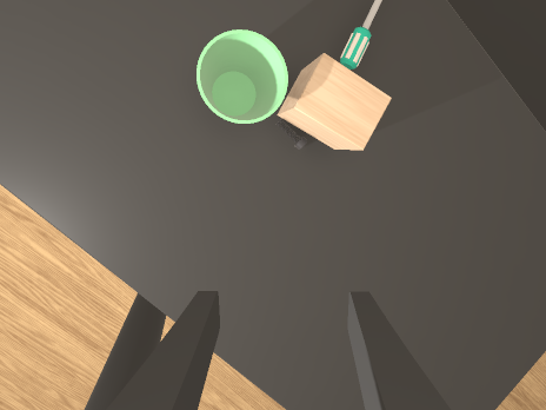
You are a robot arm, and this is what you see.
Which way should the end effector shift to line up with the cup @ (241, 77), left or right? Left.
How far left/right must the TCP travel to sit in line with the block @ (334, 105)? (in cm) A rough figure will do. 5 cm right.
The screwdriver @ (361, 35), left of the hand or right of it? Right.
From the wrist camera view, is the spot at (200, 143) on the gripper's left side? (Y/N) Y.
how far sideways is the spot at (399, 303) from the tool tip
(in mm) 151 mm right.
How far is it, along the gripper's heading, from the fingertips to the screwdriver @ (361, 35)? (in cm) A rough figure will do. Approx. 36 cm.
